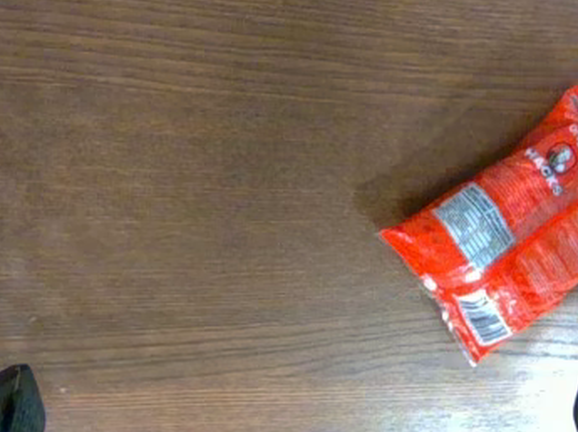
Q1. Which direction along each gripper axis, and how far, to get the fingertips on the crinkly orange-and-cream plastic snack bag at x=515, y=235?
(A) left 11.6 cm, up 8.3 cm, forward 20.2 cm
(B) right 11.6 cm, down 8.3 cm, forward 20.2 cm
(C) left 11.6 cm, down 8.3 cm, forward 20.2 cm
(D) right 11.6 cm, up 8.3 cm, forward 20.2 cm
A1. B

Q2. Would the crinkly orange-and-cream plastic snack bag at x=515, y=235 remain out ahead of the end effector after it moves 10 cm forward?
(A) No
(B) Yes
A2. B

